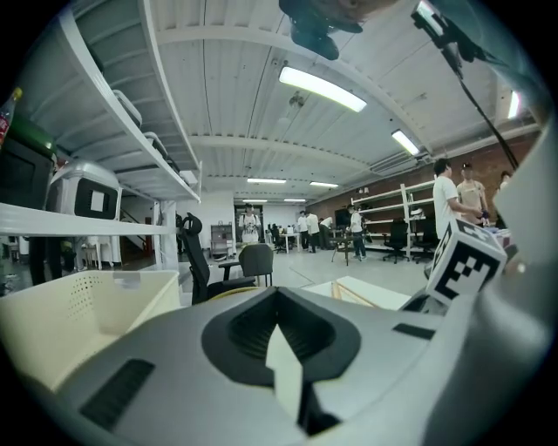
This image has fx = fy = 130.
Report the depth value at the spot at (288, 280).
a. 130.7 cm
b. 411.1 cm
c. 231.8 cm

c

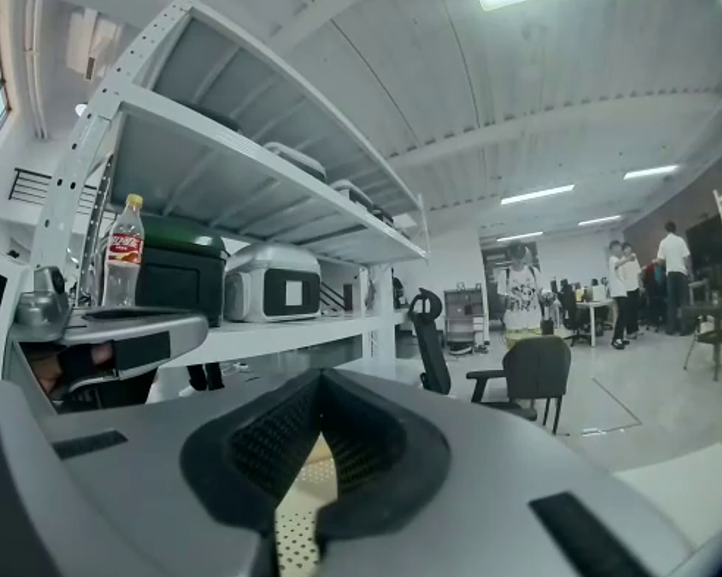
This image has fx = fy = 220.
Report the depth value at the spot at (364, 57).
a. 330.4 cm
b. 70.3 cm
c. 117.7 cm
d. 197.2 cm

c

